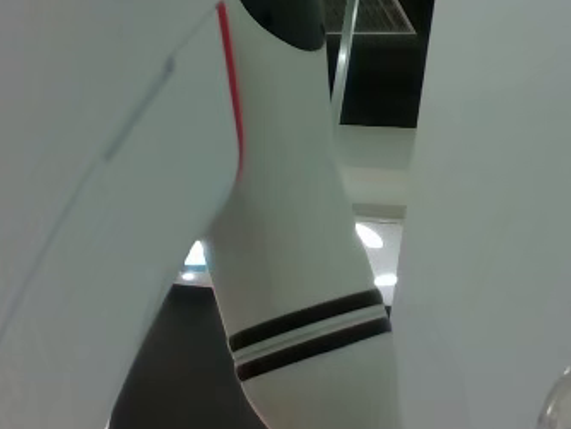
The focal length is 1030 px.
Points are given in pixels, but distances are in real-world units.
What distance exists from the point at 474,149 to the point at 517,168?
0.123 feet

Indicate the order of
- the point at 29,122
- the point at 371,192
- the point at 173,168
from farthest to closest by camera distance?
the point at 371,192 > the point at 173,168 > the point at 29,122

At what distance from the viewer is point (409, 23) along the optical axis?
4.79 metres

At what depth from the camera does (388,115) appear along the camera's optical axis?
5.12 meters

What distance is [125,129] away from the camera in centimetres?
29.8

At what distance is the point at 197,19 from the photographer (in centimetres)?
32.8

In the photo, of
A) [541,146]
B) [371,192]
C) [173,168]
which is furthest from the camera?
[371,192]

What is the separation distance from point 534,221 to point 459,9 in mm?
191

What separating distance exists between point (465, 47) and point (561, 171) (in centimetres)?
13.3

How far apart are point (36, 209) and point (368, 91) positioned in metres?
5.00

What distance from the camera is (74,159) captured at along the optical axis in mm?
278

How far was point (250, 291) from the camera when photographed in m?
0.43

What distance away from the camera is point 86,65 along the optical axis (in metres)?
0.27

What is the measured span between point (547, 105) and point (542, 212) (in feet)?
0.29

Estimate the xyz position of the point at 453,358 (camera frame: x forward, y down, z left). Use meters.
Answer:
(0.776, 0.108, -0.127)

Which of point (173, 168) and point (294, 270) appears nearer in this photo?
point (173, 168)

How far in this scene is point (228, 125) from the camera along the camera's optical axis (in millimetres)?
360

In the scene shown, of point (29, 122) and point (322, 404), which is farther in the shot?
point (322, 404)

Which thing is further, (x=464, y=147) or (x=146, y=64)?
(x=464, y=147)

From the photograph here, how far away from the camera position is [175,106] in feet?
1.06

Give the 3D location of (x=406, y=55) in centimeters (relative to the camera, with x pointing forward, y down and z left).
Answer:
(516.5, -80.3, -60.6)

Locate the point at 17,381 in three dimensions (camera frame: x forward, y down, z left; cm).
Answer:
(26.9, 4.2, 6.7)

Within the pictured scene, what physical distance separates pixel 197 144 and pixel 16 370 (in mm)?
101
